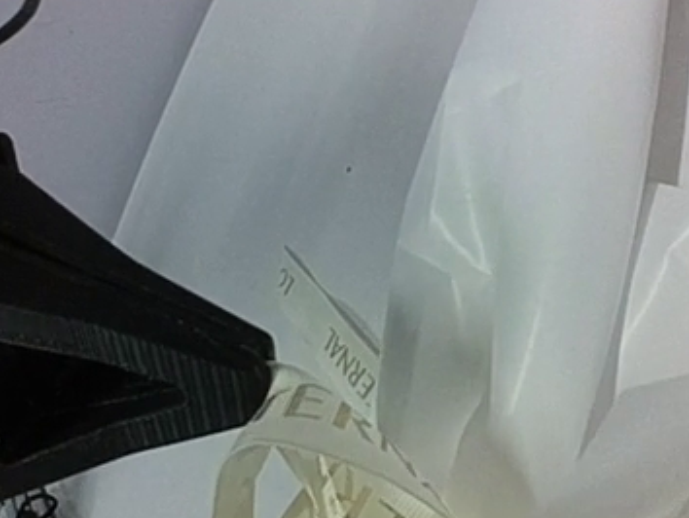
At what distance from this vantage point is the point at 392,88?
1.065 ft

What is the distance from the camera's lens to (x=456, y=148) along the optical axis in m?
0.140

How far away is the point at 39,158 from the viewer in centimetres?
57.0

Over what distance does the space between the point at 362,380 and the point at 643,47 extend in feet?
0.614

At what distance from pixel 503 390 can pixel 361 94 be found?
9.84 inches

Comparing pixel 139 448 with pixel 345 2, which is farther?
pixel 345 2

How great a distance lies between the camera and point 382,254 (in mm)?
289

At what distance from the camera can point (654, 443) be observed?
10.4 cm

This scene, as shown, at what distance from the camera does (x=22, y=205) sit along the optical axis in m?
0.130

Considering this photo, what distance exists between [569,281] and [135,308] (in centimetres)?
8.0

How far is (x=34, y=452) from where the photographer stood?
129mm

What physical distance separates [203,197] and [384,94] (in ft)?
0.606

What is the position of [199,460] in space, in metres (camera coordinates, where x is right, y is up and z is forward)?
(-0.080, -0.112, 0.355)

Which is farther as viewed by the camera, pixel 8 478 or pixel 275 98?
pixel 275 98

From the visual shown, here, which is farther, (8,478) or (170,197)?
(170,197)

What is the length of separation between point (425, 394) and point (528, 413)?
3.0 cm

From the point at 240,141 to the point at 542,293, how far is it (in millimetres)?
353

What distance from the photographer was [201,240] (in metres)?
0.445

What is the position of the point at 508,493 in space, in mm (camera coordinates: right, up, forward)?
(31, -44, 118)

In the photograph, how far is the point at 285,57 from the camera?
43.8cm

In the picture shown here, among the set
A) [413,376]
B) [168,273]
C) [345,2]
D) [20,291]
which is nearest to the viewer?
[20,291]

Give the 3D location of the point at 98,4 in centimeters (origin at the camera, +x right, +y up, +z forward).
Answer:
(-23.1, 24.2, 57.5)

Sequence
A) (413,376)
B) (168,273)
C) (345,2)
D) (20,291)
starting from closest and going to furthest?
1. (20,291)
2. (413,376)
3. (345,2)
4. (168,273)
